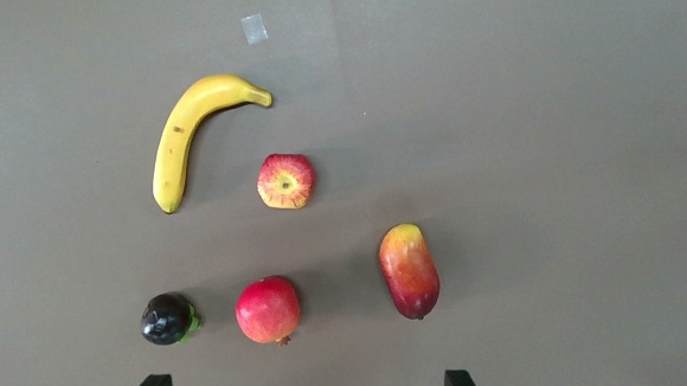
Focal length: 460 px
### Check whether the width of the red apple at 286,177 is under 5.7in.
yes

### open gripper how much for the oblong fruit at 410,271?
Maybe 2.4in.

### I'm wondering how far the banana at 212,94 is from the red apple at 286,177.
Somewhere around 4.9in.

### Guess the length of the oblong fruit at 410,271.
Maybe 4.5in.

